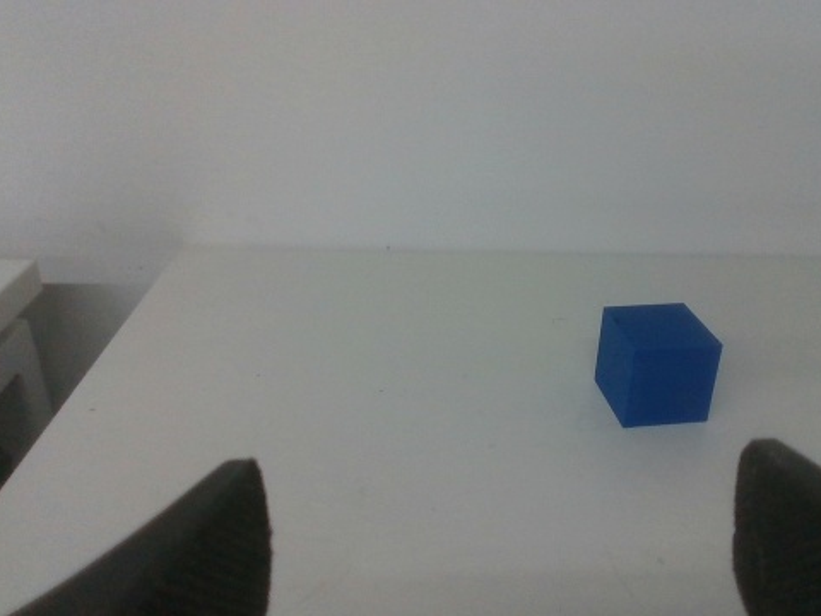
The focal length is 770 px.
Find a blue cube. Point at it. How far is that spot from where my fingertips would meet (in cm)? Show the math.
Where the fingertips would meet: pixel (509, 510), depth ≈ 11.9 cm
Blue cube: pixel (659, 363), depth ≈ 42.2 cm
Ahead = object depth − fingertip depth = 42.2 − 11.9 = 30.3 cm
Right of the fingertips ≈ 9.2 cm
Down from the fingertips ≈ -0.1 cm
Distance = √(ahead² + right² + down²) = √(30.3² + 9.2² + (-0.1)²) = 31.7 cm
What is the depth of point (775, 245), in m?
0.680
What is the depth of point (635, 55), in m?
0.598
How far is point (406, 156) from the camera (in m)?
0.632
